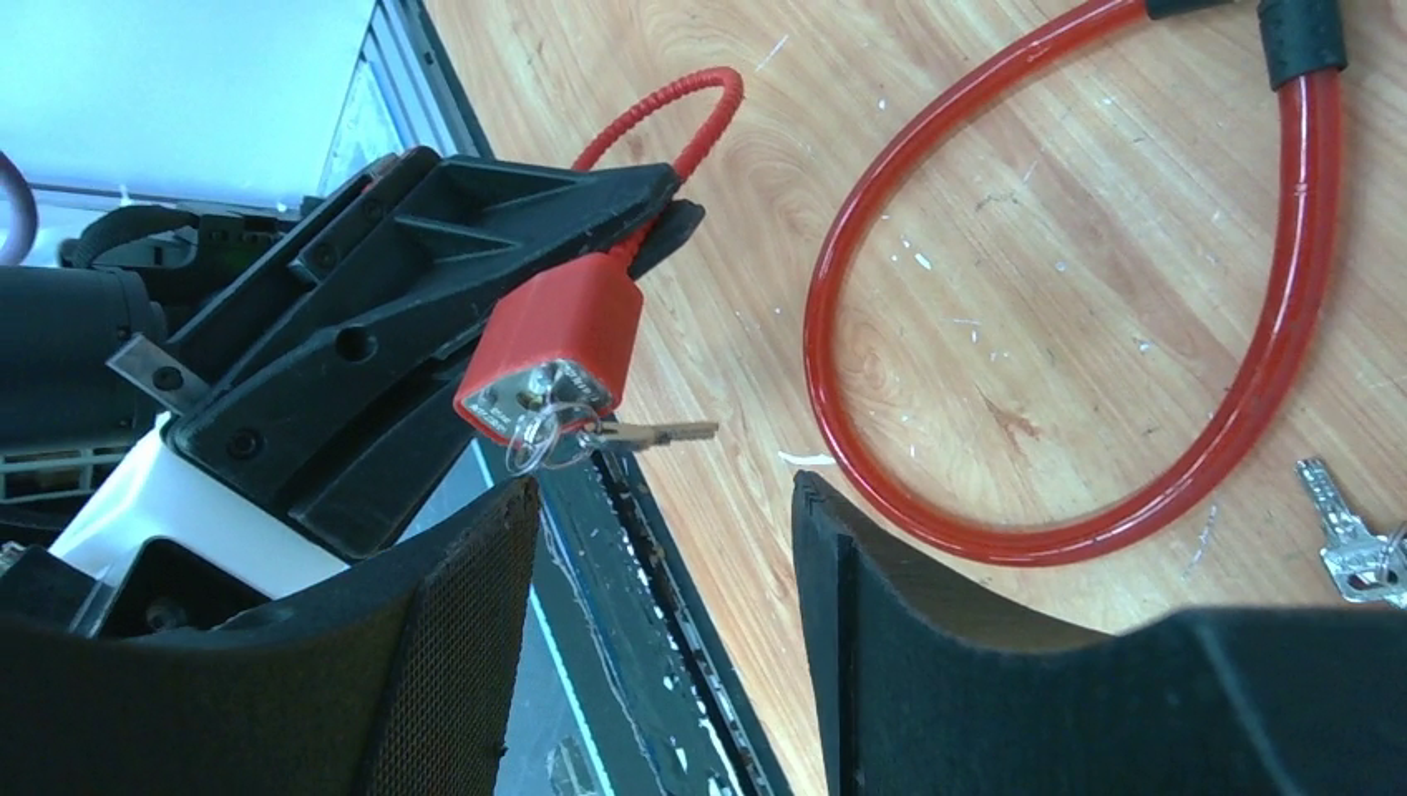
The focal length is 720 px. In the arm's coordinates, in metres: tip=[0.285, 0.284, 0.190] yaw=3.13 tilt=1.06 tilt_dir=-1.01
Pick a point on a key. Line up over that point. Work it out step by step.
Key: pixel (1364, 559)
Where the gripper would land: (1001, 431)
Gap right in the image ≈ 0.104 m
Gap up in the image ≈ -0.028 m
Image right, in the arm's axes = (cos(yaw), sin(yaw)) = (cos(3.13), sin(3.13)) = (-1.000, 0.012)
Image up, in the arm's axes = (-sin(yaw), cos(yaw)) = (-0.012, -1.000)
Move = gap right × image right + gap up × image up = 0.104 × (-1.000, 0.012) + (-0.028) × (-0.012, -1.000) = (-0.104, 0.029) m
Goal = tip + move = (0.285, 0.284) + (-0.104, 0.029) = (0.181, 0.313) m
Distance to move = √((-0.104)² + 0.029²) = 0.108 m
Already lined up (within 0.02 m)? 0.108 ≥ 0.02, so no
